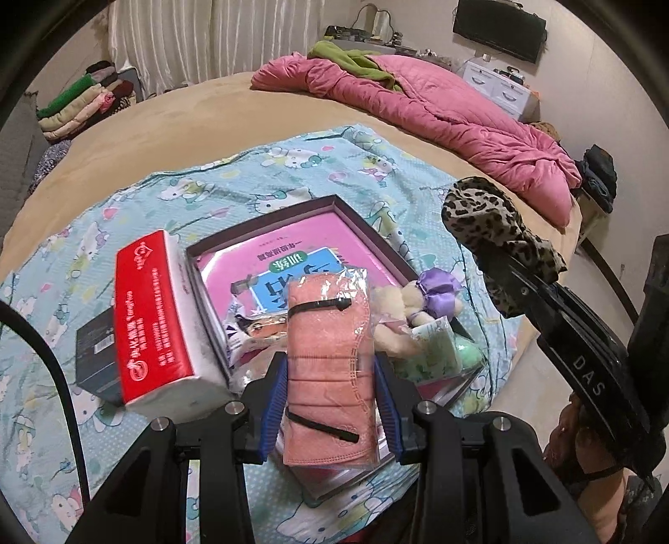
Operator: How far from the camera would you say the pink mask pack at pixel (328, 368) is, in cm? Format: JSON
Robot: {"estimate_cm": 10.8}
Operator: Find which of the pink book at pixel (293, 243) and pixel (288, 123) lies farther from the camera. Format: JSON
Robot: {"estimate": "pixel (288, 123)"}
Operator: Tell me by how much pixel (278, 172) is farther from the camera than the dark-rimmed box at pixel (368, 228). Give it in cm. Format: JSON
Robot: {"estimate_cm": 10.7}
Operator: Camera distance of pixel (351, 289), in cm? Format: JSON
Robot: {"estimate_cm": 12.2}
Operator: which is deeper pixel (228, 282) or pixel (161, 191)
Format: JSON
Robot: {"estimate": "pixel (161, 191)"}
